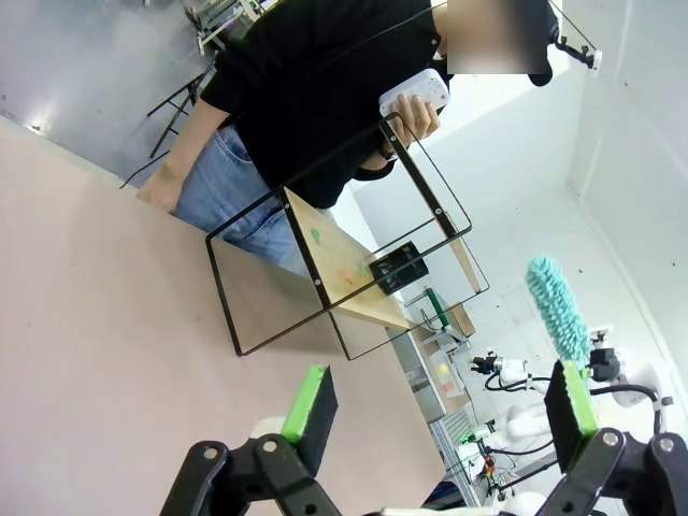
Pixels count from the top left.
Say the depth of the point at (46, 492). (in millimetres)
211 mm.
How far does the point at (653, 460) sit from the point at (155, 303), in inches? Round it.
23 in.
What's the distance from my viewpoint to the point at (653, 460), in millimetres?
70 mm.
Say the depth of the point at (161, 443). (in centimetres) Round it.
39 cm.
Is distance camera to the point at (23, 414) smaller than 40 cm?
Yes.
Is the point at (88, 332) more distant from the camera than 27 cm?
Yes.
